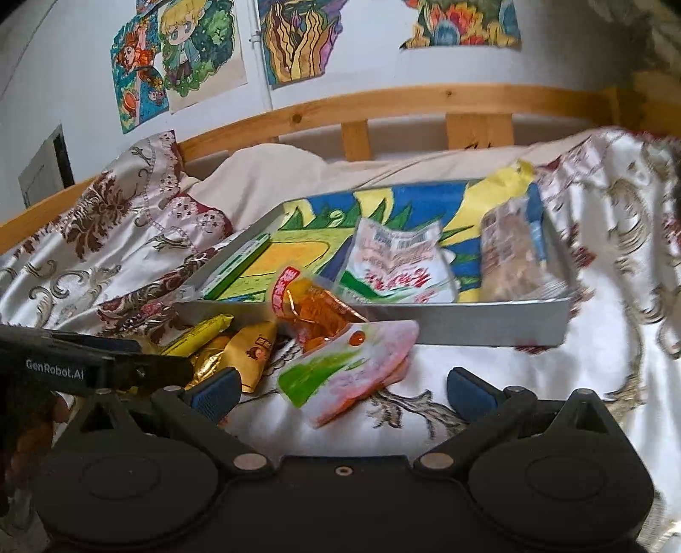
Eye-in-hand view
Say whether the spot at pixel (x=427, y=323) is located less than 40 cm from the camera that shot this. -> yes
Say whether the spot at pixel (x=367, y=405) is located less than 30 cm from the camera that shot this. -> yes
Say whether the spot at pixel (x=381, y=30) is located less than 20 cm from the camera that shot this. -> no
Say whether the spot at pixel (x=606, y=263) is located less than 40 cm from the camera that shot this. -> yes
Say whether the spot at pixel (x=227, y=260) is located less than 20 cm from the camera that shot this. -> no
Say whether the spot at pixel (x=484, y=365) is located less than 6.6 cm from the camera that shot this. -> no
